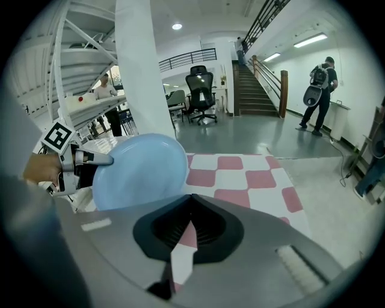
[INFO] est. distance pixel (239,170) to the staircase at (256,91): 11.6 ft
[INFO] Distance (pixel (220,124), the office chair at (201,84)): 2.9 ft
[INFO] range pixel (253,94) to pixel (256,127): 5.8 ft
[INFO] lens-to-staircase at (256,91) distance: 7.8 ft
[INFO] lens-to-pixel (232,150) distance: 3.5 ft
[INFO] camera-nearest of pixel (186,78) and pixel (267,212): pixel (267,212)
